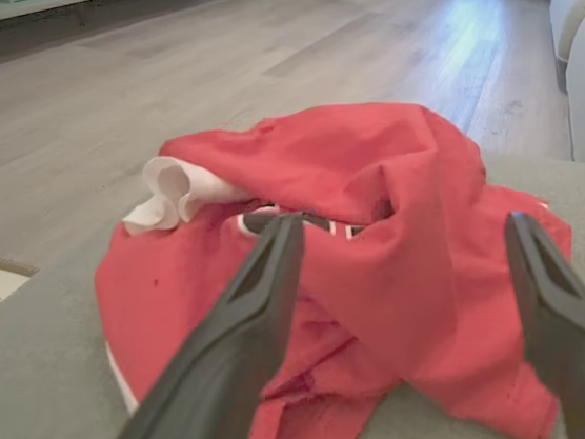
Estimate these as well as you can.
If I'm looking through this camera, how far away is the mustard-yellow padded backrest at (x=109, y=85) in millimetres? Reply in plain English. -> I don't see the mustard-yellow padded backrest anywhere in the frame.
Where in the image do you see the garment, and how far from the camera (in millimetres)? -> (x=368, y=251), 189 millimetres
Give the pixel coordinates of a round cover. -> I can't find the round cover in this picture.
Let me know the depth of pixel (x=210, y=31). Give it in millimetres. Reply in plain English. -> 2214 millimetres, roughly.
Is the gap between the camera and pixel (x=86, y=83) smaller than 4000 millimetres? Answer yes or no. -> Yes.
